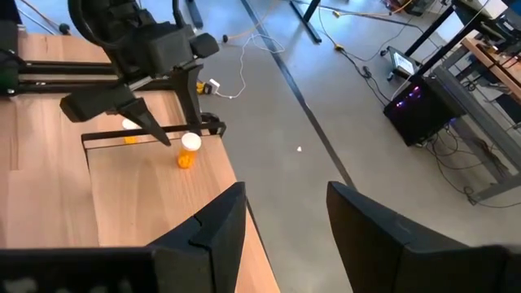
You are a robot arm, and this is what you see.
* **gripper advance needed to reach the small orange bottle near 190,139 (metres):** 0.244
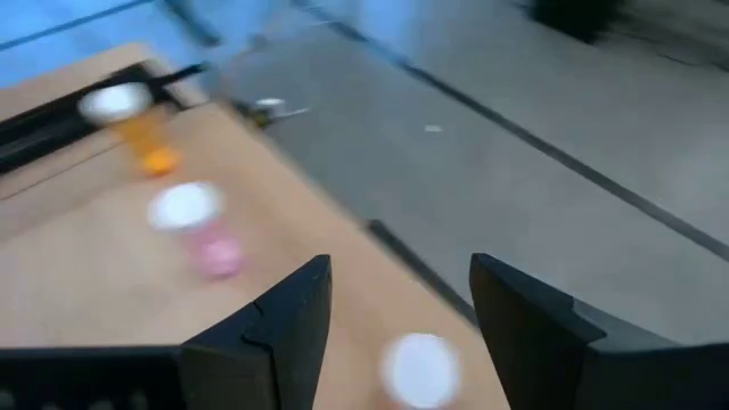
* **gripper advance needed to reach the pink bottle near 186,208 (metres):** 0.065
